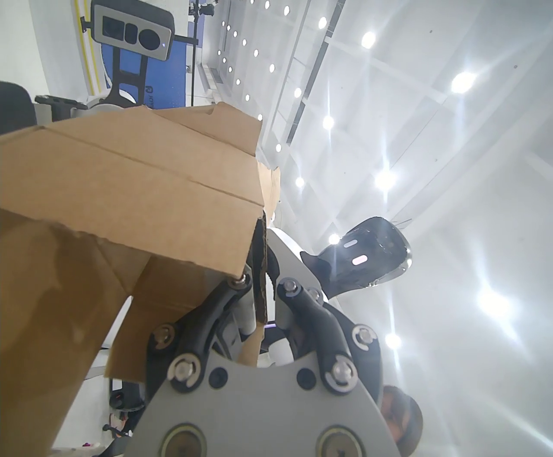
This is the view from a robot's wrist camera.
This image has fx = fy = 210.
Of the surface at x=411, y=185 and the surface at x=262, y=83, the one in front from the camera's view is the surface at x=411, y=185.
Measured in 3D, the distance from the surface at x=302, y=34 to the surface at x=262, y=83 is 1.5 m.
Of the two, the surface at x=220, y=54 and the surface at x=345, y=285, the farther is the surface at x=220, y=54.
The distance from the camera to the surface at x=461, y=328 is 3.0 m.
